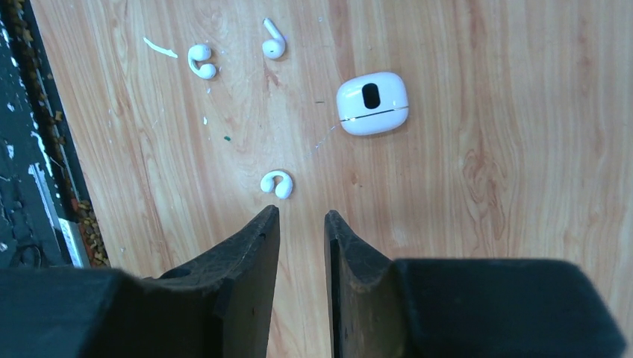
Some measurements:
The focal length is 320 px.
In reality, the smooth white oval charging case is 0.052 meters wide.
